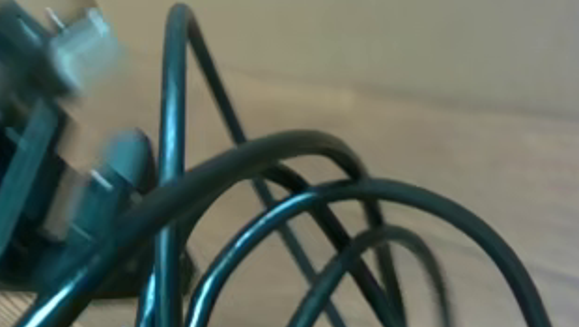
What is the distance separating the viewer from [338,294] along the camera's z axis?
1.547 feet

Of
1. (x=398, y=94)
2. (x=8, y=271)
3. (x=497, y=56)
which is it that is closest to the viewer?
(x=8, y=271)

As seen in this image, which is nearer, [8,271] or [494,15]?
[8,271]

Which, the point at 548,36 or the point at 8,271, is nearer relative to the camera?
the point at 8,271

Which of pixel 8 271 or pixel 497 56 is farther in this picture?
pixel 497 56

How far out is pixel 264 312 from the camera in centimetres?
47.4

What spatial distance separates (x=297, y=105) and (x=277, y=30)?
9.3cm

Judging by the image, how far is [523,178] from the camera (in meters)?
0.520

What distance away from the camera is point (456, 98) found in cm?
61.6

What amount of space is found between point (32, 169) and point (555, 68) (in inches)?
18.34

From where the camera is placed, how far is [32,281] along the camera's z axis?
0.192m

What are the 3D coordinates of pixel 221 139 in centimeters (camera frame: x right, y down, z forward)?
(-7.7, -2.7, 66.9)

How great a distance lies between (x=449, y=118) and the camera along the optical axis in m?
0.598

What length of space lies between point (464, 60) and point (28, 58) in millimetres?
439

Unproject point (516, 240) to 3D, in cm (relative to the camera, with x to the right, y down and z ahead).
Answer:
(15.9, 5.5, 47.4)

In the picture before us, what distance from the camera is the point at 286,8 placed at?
0.671 m

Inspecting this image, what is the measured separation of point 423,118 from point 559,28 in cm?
13.7

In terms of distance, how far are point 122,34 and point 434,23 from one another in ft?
1.652

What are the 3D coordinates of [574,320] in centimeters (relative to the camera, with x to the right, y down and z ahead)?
(17.3, 9.8, 41.7)

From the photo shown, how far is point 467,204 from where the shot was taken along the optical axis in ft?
1.675

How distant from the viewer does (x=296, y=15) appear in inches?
26.37

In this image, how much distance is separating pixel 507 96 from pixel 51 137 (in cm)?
47.1

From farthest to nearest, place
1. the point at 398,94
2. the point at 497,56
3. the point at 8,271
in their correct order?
the point at 398,94 → the point at 497,56 → the point at 8,271
